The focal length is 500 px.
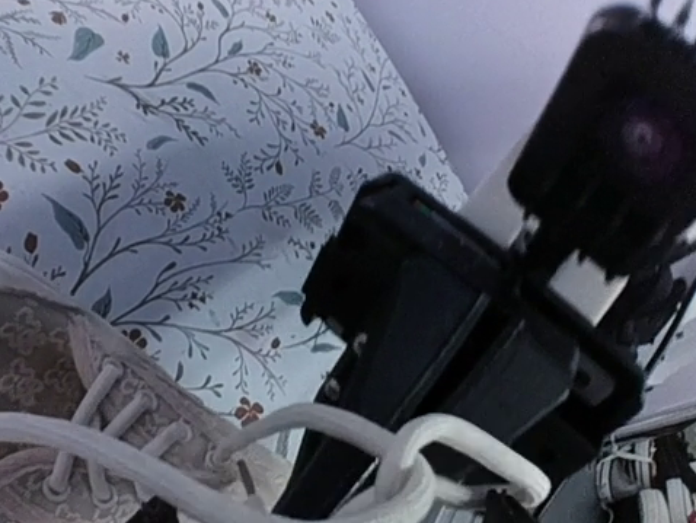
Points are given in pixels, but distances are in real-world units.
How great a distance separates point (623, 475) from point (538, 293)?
0.764m

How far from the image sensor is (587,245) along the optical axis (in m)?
0.093

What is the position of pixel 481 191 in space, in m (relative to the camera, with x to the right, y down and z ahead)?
(0.037, -0.019, 0.134)

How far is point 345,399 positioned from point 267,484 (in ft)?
0.296

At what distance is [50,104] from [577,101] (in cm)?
24.6

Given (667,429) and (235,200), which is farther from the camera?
(667,429)

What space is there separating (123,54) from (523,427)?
0.972 feet

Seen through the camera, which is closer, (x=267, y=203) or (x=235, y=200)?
(x=235, y=200)

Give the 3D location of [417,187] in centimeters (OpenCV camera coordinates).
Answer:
(2.0, -2.1, 14.0)

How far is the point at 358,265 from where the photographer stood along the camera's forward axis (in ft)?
0.450

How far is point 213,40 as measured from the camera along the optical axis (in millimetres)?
344

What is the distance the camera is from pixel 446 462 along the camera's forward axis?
0.093m

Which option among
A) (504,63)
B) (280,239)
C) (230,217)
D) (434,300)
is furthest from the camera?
(504,63)

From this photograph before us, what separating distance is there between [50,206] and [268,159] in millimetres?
171

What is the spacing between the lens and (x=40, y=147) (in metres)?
0.207

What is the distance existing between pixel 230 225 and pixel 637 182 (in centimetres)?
24.7

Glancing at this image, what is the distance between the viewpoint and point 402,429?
0.301 feet

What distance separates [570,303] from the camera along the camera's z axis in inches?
5.02

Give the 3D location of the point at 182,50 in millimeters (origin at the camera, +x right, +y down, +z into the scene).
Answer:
(-115, -148, 314)

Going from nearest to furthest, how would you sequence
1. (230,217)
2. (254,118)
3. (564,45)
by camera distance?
(230,217), (254,118), (564,45)

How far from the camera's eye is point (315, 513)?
8.4 cm

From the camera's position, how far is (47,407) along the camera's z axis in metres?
0.144

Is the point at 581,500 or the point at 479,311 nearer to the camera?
the point at 479,311
